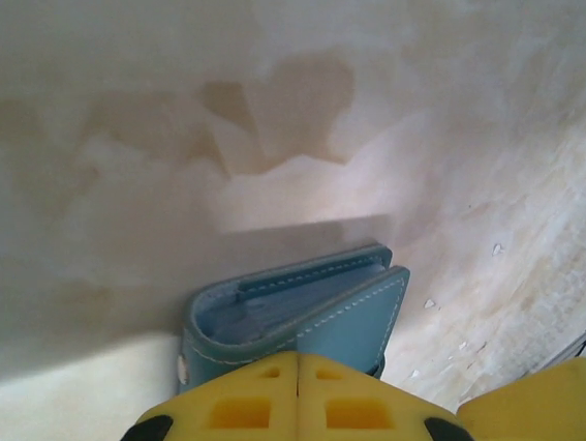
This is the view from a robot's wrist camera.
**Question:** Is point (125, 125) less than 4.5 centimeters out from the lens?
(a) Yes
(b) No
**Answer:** (b)

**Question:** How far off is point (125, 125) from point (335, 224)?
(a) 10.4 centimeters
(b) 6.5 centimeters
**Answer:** (b)

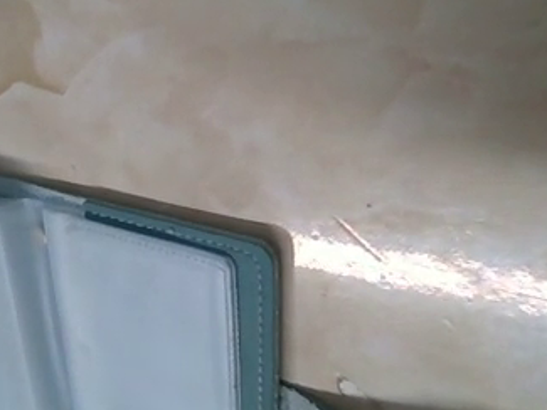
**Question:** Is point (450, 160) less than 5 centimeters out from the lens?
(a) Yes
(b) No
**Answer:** (b)

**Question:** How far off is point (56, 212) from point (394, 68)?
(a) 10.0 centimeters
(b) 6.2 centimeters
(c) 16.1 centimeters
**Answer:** (a)

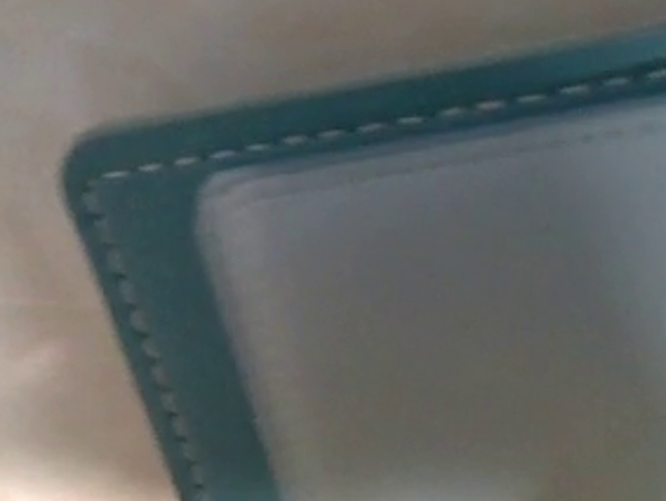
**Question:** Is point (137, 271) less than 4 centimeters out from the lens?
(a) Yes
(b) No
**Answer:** (b)

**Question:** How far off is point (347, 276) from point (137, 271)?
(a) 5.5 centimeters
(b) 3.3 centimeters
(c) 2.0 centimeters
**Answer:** (c)

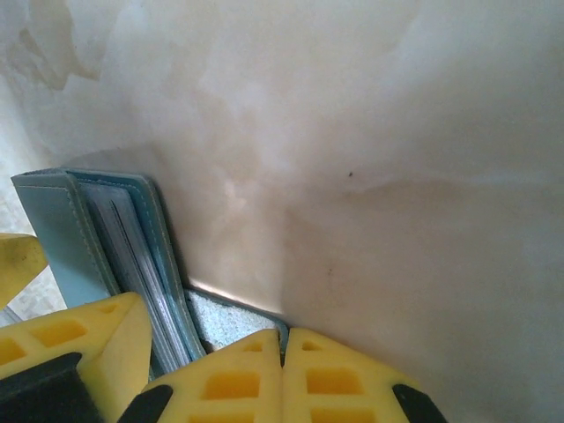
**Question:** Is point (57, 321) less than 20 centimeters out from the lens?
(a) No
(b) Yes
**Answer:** (b)

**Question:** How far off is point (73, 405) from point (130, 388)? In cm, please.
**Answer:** 1.9 centimeters

